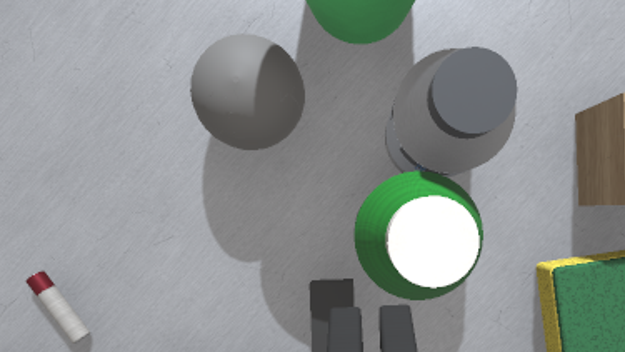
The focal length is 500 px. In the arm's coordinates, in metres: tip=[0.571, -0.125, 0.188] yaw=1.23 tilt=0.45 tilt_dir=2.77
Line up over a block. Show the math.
Block: pixel (320, 306)
Spot straight below the gripper: (363, 268)
Error right in the picture ≈ -0.024 m
Error up in the picture ≈ -0.018 m
Picture right, in the arm's axes = (cos(yaw), sin(yaw)) = (cos(1.23), sin(1.23)) = (0.334, 0.942)
Picture up, in the arm's axes = (-sin(yaw), cos(yaw)) = (-0.942, 0.334)
Move = error right * picture right + error up * picture up = -0.024 * (0.334, 0.942) + (-0.018) * (-0.942, 0.334) = (0.009, -0.029) m
Goal = tip + move = (0.571, -0.125) + (0.009, -0.029) = (0.580, -0.154) m
Length of the move = sqrt(0.009^2 + (-0.029)^2) = 0.030 m
Already lined up (within 0.02 m)? 0.030 >= 0.02, so no
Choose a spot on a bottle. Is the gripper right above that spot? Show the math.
Bottle: pixel (419, 236)
Spot straight below the gripper: (363, 268)
Error right in the picture ≈ 0.018 m
Error up in the picture ≈ 0.024 m
Picture right, in the arm's axes = (cos(yaw), sin(yaw)) = (cos(1.23), sin(1.23)) = (0.334, 0.942)
Picture up, in the arm's axes = (-sin(yaw), cos(yaw)) = (-0.942, 0.334)
Move = error right * picture right + error up * picture up = 0.018 * (0.334, 0.942) + 0.024 * (-0.942, 0.334) = (-0.017, 0.025) m
Goal = tip + move = (0.571, -0.125) + (-0.017, 0.025) = (0.554, -0.100) m
Length of the move = sqrt((-0.017)^2 + 0.025^2) = 0.030 m
Lined up (within 0.02 m)? 0.030 >= 0.02, so no
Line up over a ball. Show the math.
Ball: pixel (247, 92)
Spot straight below the gripper: (363, 268)
Error right in the picture ≈ -0.050 m
Error up in the picture ≈ 0.090 m
Picture right, in the arm's axes = (cos(yaw), sin(yaw)) = (cos(1.23), sin(1.23)) = (0.334, 0.942)
Picture up, in the arm's axes = (-sin(yaw), cos(yaw)) = (-0.942, 0.334)
Move = error right * picture right + error up * picture up = -0.050 * (0.334, 0.942) + 0.090 * (-0.942, 0.334) = (-0.101, -0.017) m
Goal = tip + move = (0.571, -0.125) + (-0.101, -0.017) = (0.470, -0.142) m
Length of the move = sqrt((-0.101)^2 + (-0.017)^2) = 0.102 m
Already lined up (within 0.02 m)? 0.102 >= 0.02, so no
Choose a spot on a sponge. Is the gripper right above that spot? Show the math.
Sponge: pixel (612, 342)
Spot straight below the gripper: (363, 268)
Error right in the picture ≈ 0.130 m
Error up in the picture ≈ -0.042 m
Picture right, in the arm's axes = (cos(yaw), sin(yaw)) = (cos(1.23), sin(1.23)) = (0.334, 0.942)
Picture up, in the arm's axes = (-sin(yaw), cos(yaw)) = (-0.942, 0.334)
Move = error right * picture right + error up * picture up = 0.130 * (0.334, 0.942) + (-0.042) * (-0.942, 0.334) = (0.083, 0.108) m
Goal = tip + move = (0.571, -0.125) + (0.083, 0.108) = (0.654, -0.017) m
Length of the move = sqrt(0.083^2 + 0.108^2) = 0.136 m
Lined up (within 0.02 m)? 0.136 >= 0.02, so no
